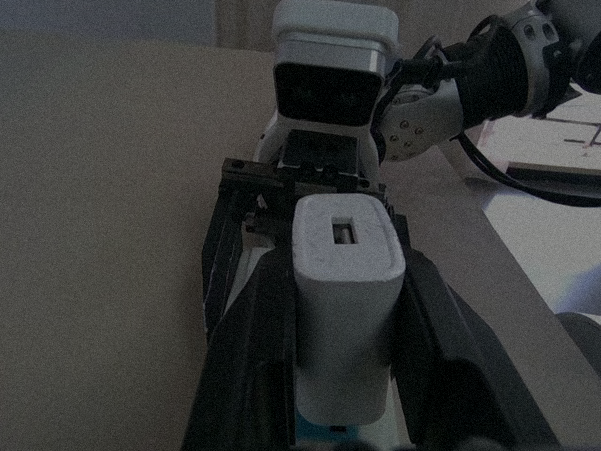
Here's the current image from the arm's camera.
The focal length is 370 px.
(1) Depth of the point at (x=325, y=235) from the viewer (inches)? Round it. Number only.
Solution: 3
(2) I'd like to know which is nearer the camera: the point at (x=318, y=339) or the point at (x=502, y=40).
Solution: point at (x=318, y=339)
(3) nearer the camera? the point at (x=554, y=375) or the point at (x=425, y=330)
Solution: point at (x=425, y=330)
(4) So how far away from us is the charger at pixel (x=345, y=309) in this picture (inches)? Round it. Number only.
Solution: 3
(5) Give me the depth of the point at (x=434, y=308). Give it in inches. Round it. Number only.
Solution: 3
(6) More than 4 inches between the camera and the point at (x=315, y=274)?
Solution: nope
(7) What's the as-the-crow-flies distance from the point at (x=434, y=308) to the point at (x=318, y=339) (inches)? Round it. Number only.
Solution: 1
